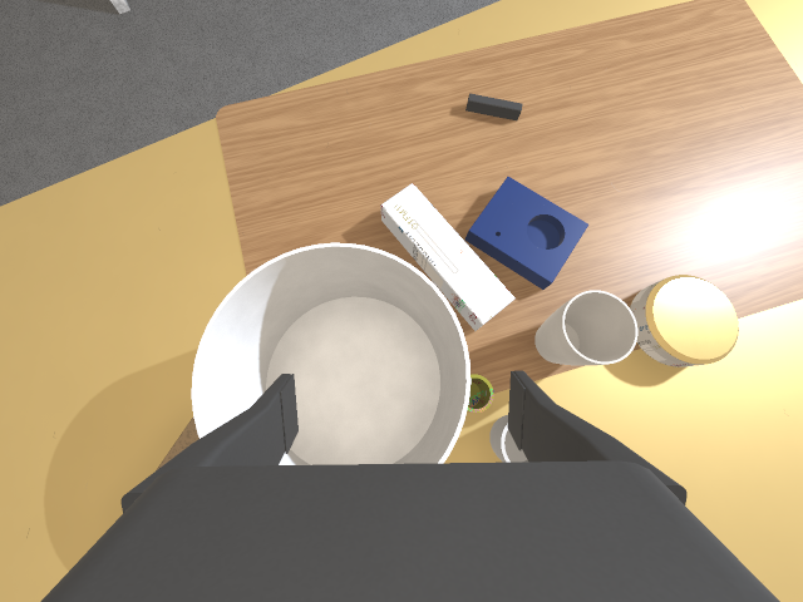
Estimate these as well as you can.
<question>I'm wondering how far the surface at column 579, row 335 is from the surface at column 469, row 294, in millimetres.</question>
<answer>118</answer>
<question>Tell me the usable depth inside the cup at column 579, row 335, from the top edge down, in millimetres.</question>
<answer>77</answer>
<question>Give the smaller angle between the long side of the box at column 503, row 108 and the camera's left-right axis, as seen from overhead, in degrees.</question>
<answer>13</answer>
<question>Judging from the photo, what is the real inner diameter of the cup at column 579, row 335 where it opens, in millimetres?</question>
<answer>55</answer>
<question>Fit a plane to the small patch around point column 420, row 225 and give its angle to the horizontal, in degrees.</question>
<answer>0</answer>
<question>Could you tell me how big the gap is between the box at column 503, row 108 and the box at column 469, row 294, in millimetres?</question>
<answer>134</answer>
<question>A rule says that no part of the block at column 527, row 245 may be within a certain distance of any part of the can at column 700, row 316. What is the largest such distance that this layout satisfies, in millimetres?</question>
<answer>79</answer>
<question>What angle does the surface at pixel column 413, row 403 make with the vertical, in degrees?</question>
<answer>90</answer>
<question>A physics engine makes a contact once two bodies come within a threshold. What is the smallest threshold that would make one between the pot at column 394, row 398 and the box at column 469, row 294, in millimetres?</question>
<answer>37</answer>
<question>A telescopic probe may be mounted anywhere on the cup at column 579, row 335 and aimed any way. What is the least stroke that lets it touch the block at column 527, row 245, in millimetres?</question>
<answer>30</answer>
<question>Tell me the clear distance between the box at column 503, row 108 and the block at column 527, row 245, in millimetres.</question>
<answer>91</answer>
